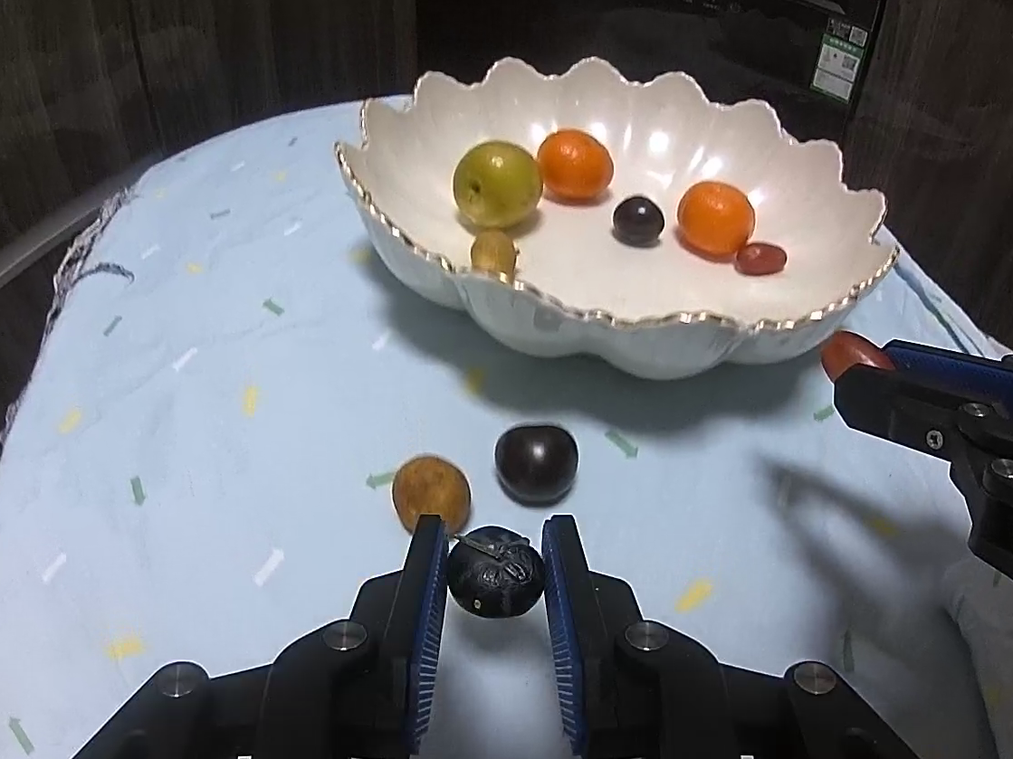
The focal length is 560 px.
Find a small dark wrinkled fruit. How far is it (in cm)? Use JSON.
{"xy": [638, 222], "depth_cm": 27.9}
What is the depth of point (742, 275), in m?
0.27
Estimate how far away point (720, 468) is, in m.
0.20
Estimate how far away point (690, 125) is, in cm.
33.2
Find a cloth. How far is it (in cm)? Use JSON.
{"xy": [216, 417], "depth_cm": 21.2}
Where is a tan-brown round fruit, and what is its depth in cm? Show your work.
Position in the image: (427, 483)
Edge pixels: (392, 492), (469, 496)
Size in the image = √((469 - 392)² + (496 - 492)²) = 77 px
Actual size ≈ 2.5 cm
Distance = focal length × actual size / size in the image = 560 × 2.5 / 77 = 18.2 cm
